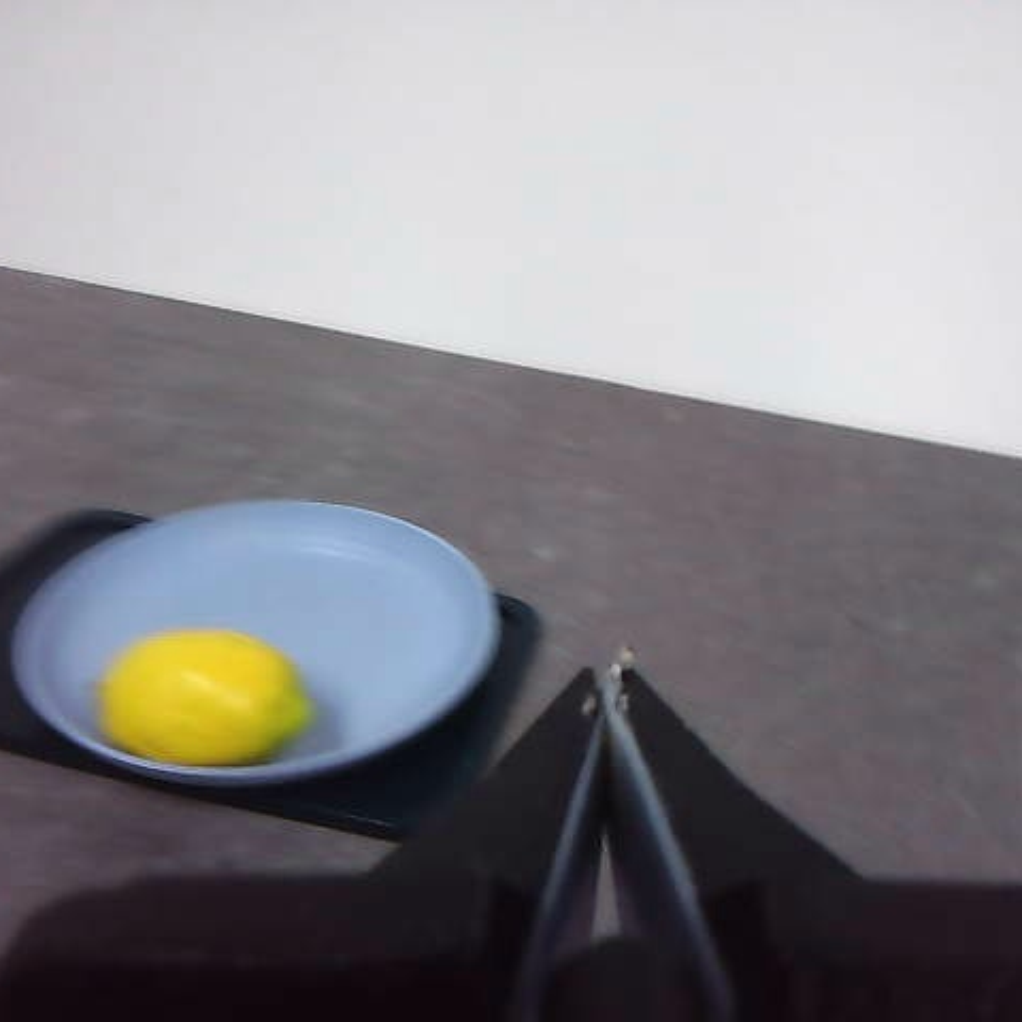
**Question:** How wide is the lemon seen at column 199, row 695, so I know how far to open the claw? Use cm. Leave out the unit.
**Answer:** 5

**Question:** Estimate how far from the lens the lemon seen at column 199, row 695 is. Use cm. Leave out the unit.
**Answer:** 35

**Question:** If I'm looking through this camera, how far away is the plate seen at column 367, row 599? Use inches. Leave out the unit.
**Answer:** 19

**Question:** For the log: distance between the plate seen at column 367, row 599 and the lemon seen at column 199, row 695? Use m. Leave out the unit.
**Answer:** 0.14

